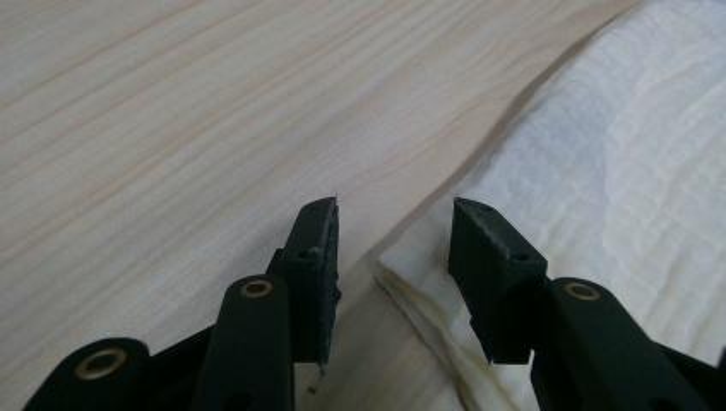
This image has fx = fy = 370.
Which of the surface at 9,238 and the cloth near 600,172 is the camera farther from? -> The more distant is the cloth near 600,172.
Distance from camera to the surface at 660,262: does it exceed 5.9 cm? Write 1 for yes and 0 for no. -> 1
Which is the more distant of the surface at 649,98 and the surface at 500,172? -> the surface at 649,98
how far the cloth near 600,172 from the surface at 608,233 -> Roughly 2.3 cm in a straight line.
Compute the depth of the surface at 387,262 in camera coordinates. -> Approximately 11.8 cm.
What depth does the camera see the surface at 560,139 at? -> About 13.6 cm from the camera.
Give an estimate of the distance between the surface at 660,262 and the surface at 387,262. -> Close to 9.3 cm.
